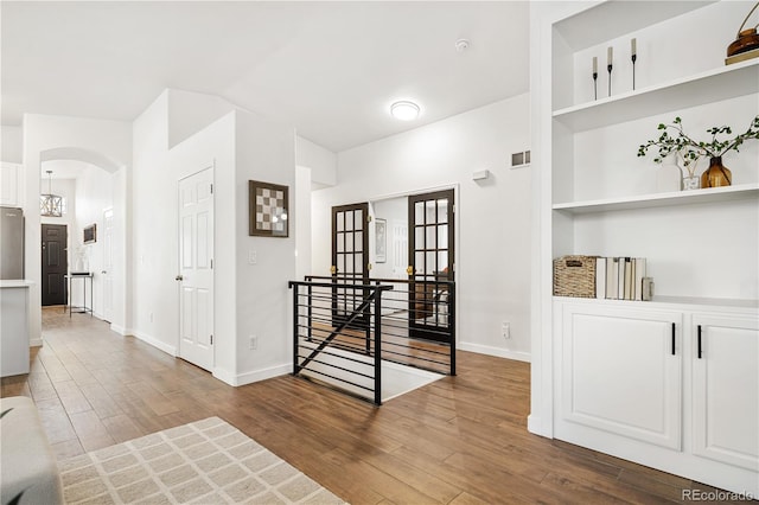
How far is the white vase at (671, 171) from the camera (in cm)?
216.2
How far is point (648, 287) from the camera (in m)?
2.17
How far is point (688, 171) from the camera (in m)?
2.15
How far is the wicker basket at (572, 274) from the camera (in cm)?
236.3
